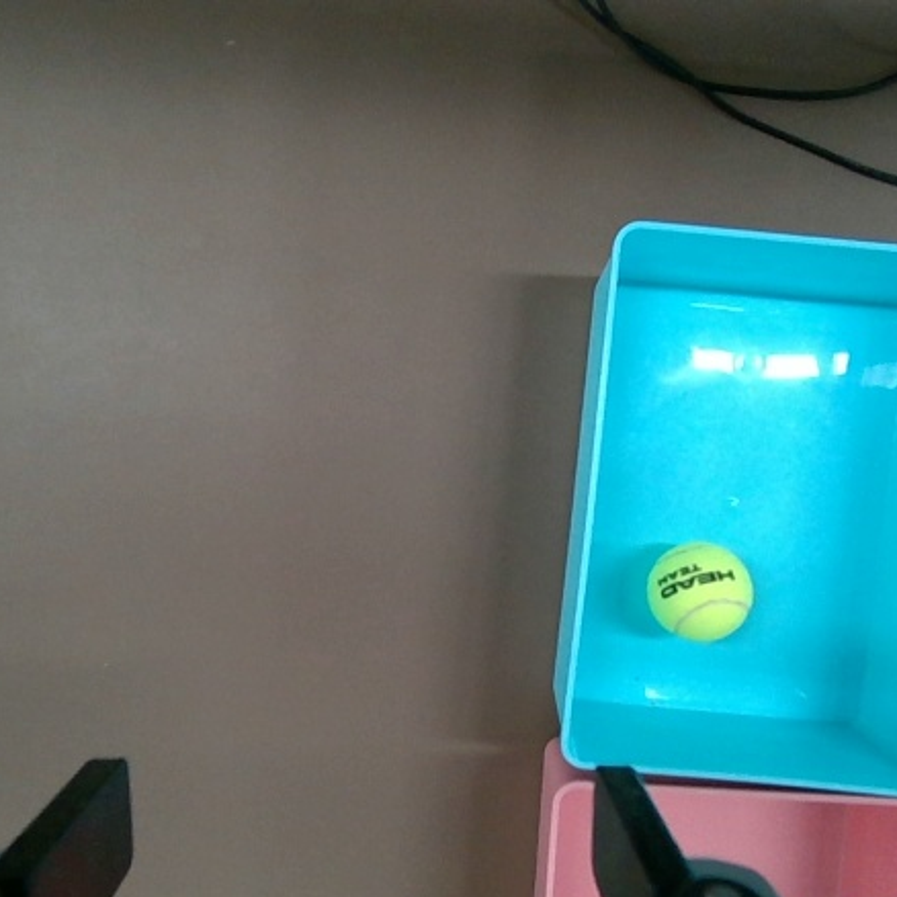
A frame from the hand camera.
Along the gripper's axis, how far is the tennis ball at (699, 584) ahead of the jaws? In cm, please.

roughly 33.3 centimetres

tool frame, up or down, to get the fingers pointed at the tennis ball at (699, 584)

down

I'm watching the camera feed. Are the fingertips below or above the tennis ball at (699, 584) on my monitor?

below

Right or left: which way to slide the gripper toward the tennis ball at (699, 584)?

right

